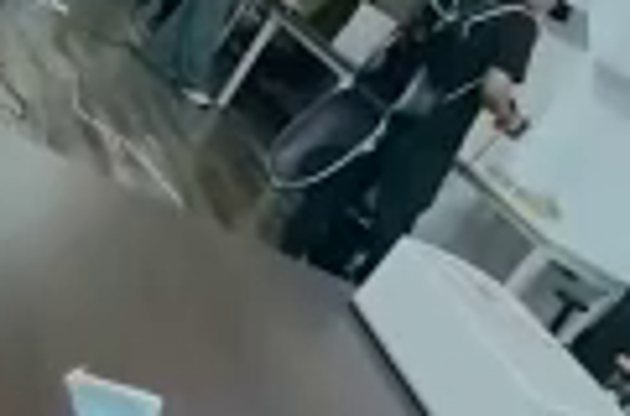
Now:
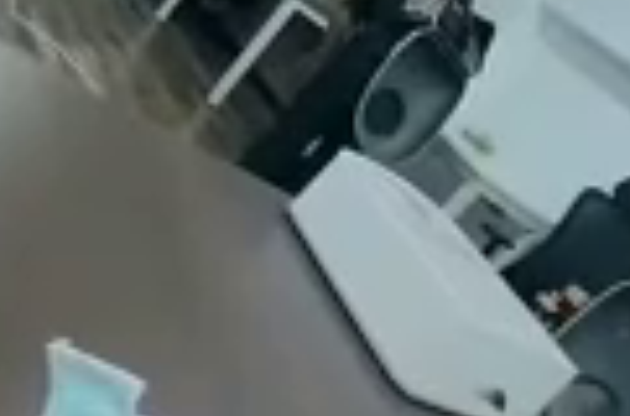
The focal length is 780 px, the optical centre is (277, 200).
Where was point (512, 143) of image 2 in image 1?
[578, 204]
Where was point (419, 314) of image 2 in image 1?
[486, 397]
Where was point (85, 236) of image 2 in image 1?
[156, 344]
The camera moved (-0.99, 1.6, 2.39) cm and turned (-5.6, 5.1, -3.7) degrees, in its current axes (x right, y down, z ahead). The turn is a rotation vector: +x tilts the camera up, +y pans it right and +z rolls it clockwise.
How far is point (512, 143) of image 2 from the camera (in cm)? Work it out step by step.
In image 1: (578, 204)
Lens distortion: too large to triangulate
Estimated depth ≈ 337.1 cm
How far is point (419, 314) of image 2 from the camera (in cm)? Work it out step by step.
In image 1: (486, 397)
Lens distortion: too large to triangulate
Estimated depth ≈ 62.6 cm
